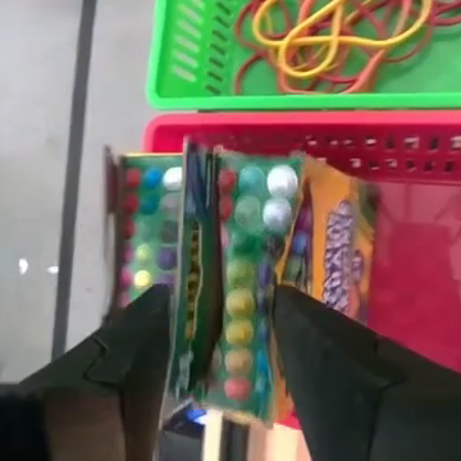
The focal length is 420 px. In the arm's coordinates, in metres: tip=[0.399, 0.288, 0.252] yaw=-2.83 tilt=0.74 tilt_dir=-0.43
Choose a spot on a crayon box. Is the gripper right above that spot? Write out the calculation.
Crayon box: at (234, 274)
Going straight down, the gripper lands at: (229, 306)
Error right in the picture ≈ 0.003 m
Error up in the picture ≈ 0.009 m
Picture right, in the arm's axes = (cos(yaw), sin(yaw)) = (cos(-2.83), sin(-2.83)) = (-0.952, -0.307)
Picture up, in the arm's axes = (-sin(yaw), cos(yaw)) = (0.307, -0.952)
Move = error right × picture right + error up × picture up = 0.003 × (-0.952, -0.307) + 0.009 × (0.307, -0.952) = (0.000, -0.009) m
Goal = tip + move = (0.399, 0.288) + (0.000, -0.009) = (0.399, 0.279) m
Length of the move = √(0.000² + (-0.009)²) = 0.009 m
Lined up (within 0.02 m)? 0.009 < 0.02, so yes
